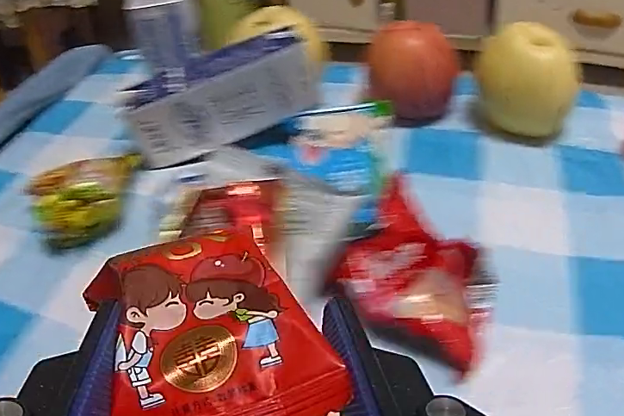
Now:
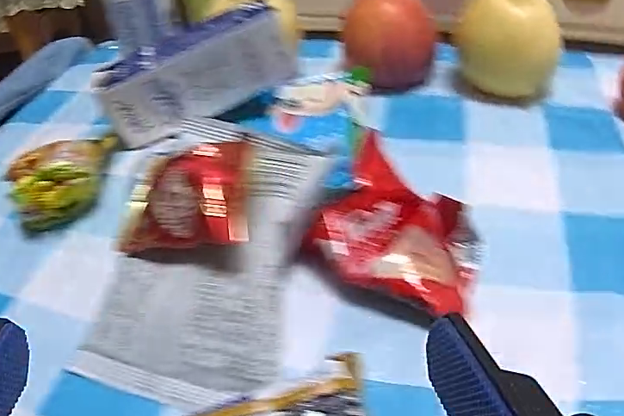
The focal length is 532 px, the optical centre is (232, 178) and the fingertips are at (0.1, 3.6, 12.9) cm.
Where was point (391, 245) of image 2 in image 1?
[411, 285]
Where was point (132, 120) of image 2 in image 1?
[157, 140]
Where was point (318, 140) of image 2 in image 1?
[342, 176]
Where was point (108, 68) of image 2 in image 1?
[134, 87]
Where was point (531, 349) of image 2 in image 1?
[534, 387]
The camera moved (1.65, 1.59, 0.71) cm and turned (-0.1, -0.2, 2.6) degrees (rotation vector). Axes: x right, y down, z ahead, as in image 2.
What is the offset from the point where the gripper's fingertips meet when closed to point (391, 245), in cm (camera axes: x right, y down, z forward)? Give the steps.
Match in image 1: (411, 285)
Lens distortion: too large to triangulate
Depth by eye: about 22.3 cm
Right of the camera: about 6.9 cm
Down from the camera: about 2.9 cm
Offset = (right, down, depth) - fingertips = (6.9, 2.9, 22.3) - (0.1, 3.6, 12.9) = (6.8, -0.7, 9.4) cm
If I closed now, would that point be between the fingertips? no
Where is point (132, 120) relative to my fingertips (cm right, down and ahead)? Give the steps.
Match in image 1: (157, 140)
Lens distortion: too large to triangulate
Depth by eye: about 35.5 cm
Right of the camera = (x - centre x) * depth / focal length = (132 - 232) * 35.5 / 532 = -6.7 cm
Down from the camera = (y - centre y) * depth / focal length = (120 - 178) * 35.5 / 532 = -3.9 cm
Offset = (right, down, depth) - fingertips = (-6.7, -3.9, 35.5) - (0.1, 3.6, 12.9) = (-6.8, -7.5, 22.6) cm
If I closed now, would that point be between the fingertips? no
